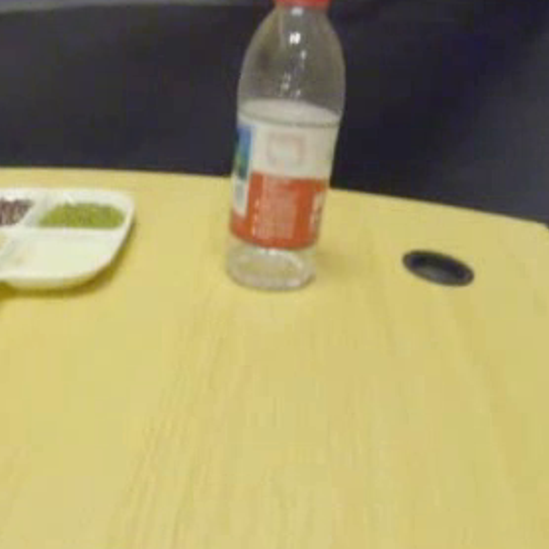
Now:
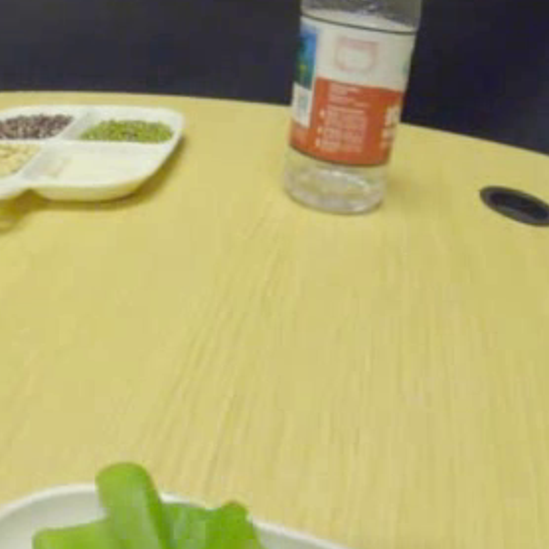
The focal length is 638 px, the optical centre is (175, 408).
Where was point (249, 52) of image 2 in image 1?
[191, 123]
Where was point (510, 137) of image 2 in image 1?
[432, 193]
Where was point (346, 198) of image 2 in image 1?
[281, 275]
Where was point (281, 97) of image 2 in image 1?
[221, 174]
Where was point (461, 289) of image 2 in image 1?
[384, 358]
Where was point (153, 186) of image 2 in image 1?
[109, 273]
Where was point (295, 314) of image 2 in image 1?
[239, 393]
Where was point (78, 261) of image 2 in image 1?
[47, 349]
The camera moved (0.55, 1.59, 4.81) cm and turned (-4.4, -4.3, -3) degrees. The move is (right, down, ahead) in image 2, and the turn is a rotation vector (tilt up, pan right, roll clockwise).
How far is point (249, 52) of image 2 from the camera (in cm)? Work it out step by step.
Match in image 1: (191, 123)
Lens distortion: too large to triangulate
Depth: about 57.1 cm
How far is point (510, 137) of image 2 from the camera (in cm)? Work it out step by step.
Match in image 1: (432, 193)
Lens distortion: too large to triangulate
Depth: about 57.5 cm
